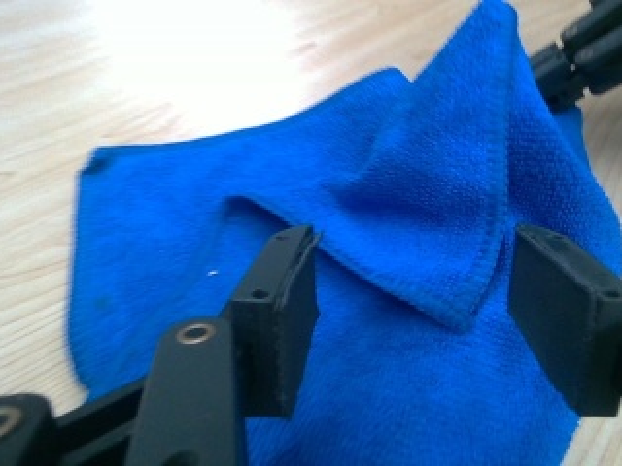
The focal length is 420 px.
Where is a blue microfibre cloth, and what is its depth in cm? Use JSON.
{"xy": [434, 160], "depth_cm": 14.8}
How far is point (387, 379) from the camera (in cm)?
11.5
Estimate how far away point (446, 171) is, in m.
0.144
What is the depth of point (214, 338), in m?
0.064
